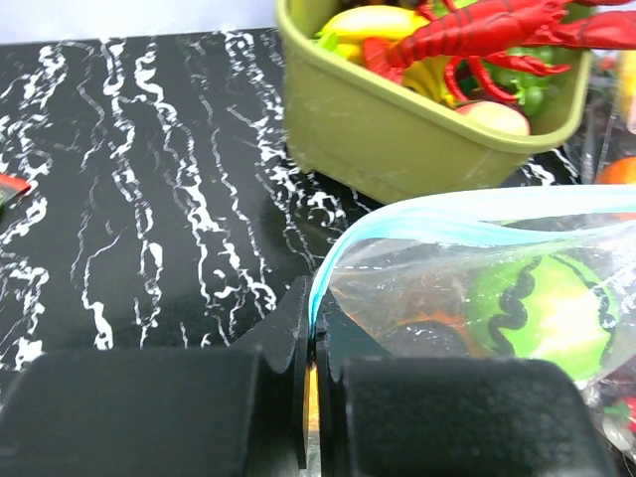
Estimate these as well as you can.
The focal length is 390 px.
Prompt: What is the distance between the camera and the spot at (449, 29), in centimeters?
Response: 36.2 centimeters

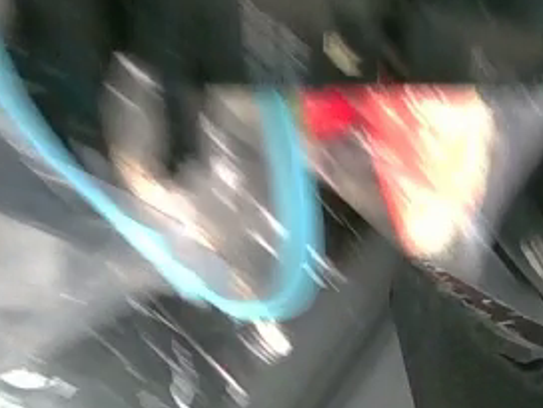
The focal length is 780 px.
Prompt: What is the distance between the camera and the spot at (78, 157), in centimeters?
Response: 20.6 centimeters

